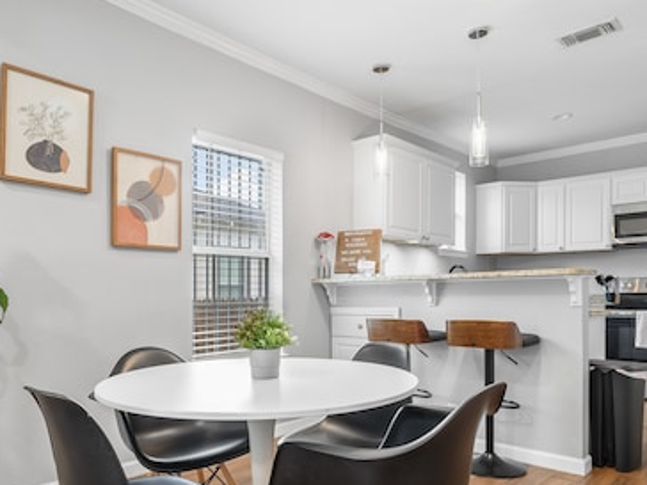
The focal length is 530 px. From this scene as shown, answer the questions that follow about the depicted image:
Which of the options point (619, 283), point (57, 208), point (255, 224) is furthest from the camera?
point (619, 283)

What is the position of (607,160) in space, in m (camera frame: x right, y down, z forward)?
(3.25, -0.92, 6.32)

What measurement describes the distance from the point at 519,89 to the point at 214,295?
312 centimetres

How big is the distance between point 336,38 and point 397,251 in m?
2.32

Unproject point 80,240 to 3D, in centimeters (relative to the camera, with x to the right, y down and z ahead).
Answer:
(-132, 0, 285)

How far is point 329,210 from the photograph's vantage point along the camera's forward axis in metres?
4.56

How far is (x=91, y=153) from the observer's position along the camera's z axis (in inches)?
114

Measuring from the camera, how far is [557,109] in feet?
17.1

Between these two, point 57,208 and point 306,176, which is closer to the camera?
point 57,208

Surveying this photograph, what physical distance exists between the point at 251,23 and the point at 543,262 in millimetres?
4858

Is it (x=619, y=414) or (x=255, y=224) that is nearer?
(x=619, y=414)

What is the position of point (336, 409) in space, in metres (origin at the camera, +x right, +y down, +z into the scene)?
(0.03, 0.45, 1.41)

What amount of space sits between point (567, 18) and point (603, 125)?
2.64 m

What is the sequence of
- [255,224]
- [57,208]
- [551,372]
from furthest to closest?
[255,224] > [551,372] > [57,208]

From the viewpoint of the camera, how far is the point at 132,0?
317 cm

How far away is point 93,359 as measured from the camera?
2.86 metres

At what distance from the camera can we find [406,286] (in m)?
3.97

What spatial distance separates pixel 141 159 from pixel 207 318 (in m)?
1.16

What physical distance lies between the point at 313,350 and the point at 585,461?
2012 millimetres

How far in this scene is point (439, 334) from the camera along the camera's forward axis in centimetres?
346

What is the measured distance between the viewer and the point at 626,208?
5.79 metres

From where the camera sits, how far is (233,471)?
3.13m

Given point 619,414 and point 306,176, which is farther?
point 306,176
